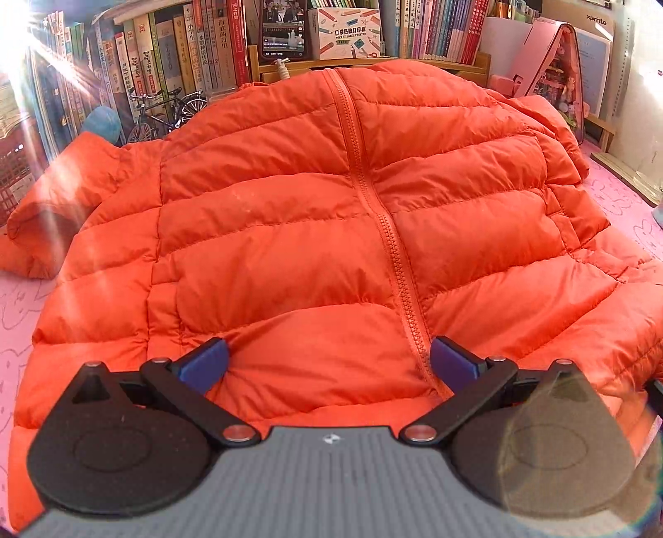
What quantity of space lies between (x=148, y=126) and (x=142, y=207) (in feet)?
0.876

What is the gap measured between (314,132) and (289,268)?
0.395ft

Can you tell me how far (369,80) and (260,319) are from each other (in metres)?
0.216

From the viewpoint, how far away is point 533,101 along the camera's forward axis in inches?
10.55

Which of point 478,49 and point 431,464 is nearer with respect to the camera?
point 431,464

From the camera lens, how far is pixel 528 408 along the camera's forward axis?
6.0cm

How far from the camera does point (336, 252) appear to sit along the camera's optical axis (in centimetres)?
16.1

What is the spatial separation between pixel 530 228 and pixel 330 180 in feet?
0.459

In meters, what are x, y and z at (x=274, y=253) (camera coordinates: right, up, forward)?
(-0.030, 0.010, 0.159)

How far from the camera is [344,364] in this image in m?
0.135

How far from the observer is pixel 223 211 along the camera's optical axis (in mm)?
178

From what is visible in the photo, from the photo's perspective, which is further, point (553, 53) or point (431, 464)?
point (553, 53)

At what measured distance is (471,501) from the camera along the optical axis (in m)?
0.038

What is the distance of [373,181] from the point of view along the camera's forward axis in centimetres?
22.2

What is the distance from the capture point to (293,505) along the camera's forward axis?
4.1 centimetres

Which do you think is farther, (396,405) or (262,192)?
(262,192)

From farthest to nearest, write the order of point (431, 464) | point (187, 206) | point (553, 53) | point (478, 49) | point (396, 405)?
point (478, 49) → point (553, 53) → point (187, 206) → point (396, 405) → point (431, 464)

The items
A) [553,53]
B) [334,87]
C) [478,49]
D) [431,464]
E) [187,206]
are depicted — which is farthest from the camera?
[478,49]

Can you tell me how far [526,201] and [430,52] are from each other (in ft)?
1.680

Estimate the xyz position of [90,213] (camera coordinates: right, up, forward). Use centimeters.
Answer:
(-20.0, 4.9, 19.6)

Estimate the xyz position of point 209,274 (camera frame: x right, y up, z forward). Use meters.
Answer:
(-0.065, -0.001, 0.154)

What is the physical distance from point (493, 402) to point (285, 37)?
0.536 meters

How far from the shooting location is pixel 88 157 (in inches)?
8.22
